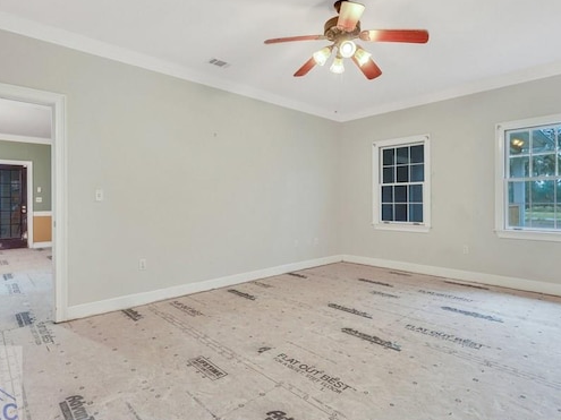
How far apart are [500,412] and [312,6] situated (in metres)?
3.21

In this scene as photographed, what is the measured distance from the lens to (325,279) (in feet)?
16.4

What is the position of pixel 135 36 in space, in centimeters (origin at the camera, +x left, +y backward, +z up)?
(147, -332, 176)

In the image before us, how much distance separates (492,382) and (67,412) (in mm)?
2641

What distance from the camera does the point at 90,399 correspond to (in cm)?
200

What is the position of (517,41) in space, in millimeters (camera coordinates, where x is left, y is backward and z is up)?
(-2506, -3429, 1786)

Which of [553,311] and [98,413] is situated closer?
[98,413]

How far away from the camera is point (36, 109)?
5.70m

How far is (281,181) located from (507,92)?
339cm

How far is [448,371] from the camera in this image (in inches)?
91.1

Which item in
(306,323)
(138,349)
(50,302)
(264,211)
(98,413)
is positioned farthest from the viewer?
(264,211)

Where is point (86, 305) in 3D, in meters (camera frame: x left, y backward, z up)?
(2.00, -3.40, -0.98)

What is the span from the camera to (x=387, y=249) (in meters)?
5.79

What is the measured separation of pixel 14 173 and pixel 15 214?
1.03 meters

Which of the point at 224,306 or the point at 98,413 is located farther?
the point at 224,306

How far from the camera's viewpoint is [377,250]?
5.91 metres

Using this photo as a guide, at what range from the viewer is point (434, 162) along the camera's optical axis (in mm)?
5194

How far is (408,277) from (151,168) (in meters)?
4.00

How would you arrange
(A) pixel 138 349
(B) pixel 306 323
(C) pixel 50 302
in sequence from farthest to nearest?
(C) pixel 50 302 → (B) pixel 306 323 → (A) pixel 138 349

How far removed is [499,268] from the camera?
4.57 metres

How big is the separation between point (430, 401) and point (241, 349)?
1.40 meters

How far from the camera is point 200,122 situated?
427cm

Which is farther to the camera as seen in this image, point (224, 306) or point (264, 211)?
point (264, 211)
